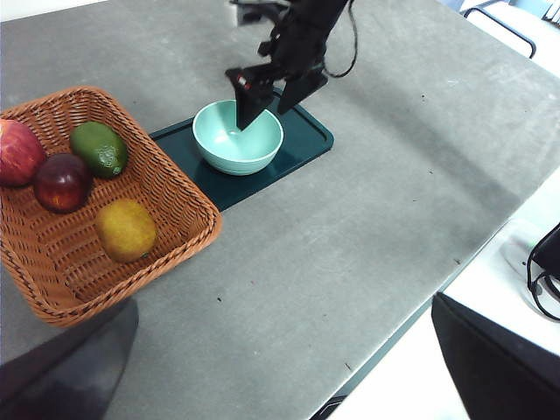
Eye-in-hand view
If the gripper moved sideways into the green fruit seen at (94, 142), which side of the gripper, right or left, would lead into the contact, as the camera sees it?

left

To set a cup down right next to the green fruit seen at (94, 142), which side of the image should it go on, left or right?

left

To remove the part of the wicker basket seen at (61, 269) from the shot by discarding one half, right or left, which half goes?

left

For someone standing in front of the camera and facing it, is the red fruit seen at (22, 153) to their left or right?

right

